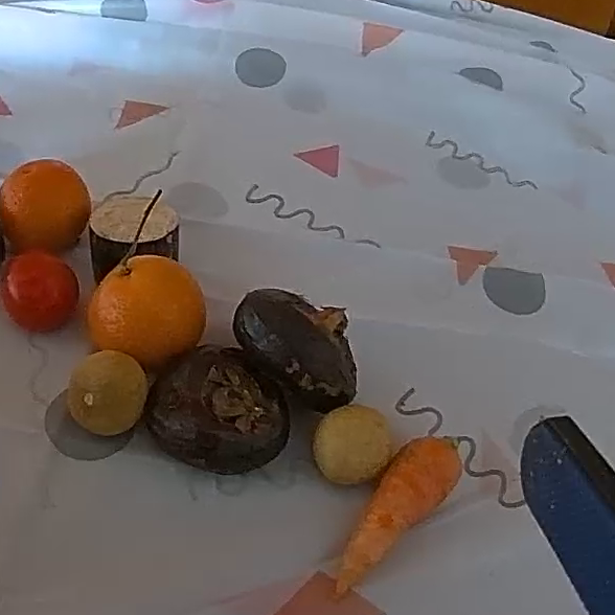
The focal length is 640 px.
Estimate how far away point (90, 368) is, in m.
0.190
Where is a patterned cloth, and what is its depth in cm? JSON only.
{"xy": [545, 219], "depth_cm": 30.8}
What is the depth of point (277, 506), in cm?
18.4
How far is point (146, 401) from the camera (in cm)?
19.3
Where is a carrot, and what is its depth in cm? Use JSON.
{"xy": [424, 474], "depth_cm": 18.0}
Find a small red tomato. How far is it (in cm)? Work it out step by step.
Position in the image: (40, 290)
Edge pixels: (39, 250), (39, 332)
Size in pixels = 332 - 250 = 82 px
True size ≈ 2.9 cm
Distance from the camera = focal length * true size / size in pixels = 640 * 2.9 / 82 = 22.6 cm
